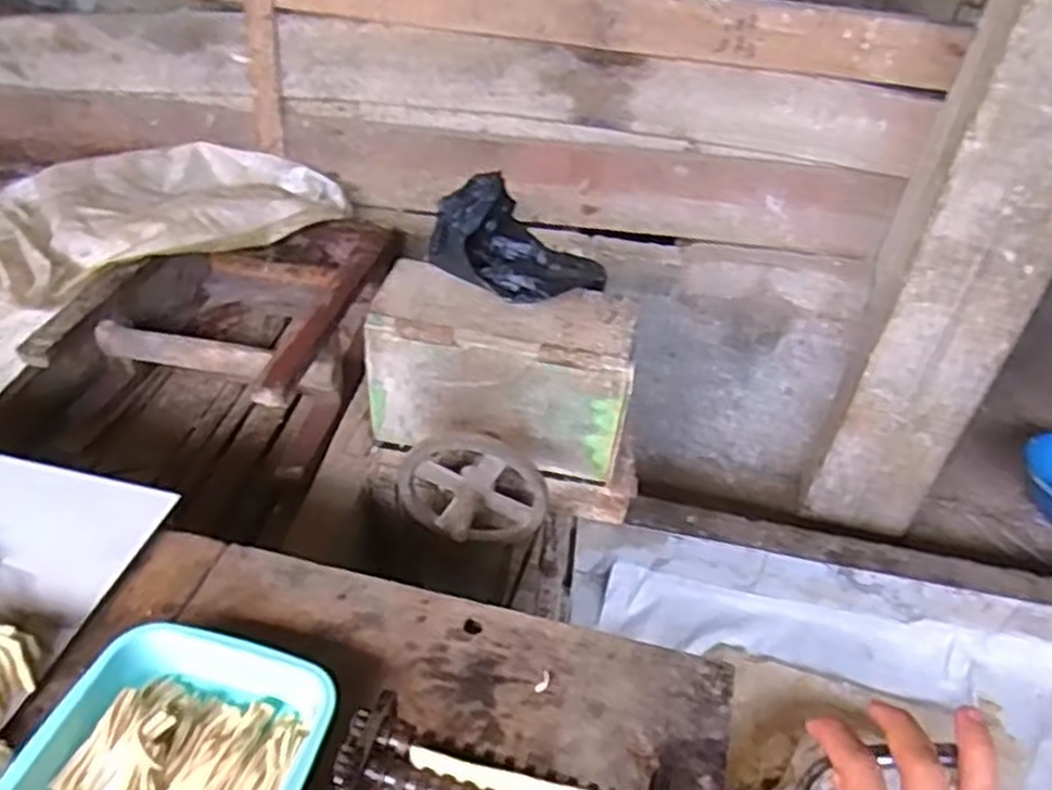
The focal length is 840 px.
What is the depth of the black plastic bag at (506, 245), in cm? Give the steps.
Edge pixels: (474, 175), (601, 291)
Actual size ~ 23.4 cm
Size in the image = sqrt((601 - 474)**2 + (291 - 175)**2) = 172 px
Distance from the camera = focal length * actual size / size in the image = 840 * 23.4 / 172 = 114.3 cm
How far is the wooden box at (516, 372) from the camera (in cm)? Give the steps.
Edge pixels: (363, 346), (630, 393)
Actual size ~ 37.7 cm
Size in the image = sqrt((630 - 363)**2 + (393 - 346)**2) = 271 px
Distance from the camera = focal length * actual size / size in the image = 840 * 37.7 / 271 = 116.9 cm
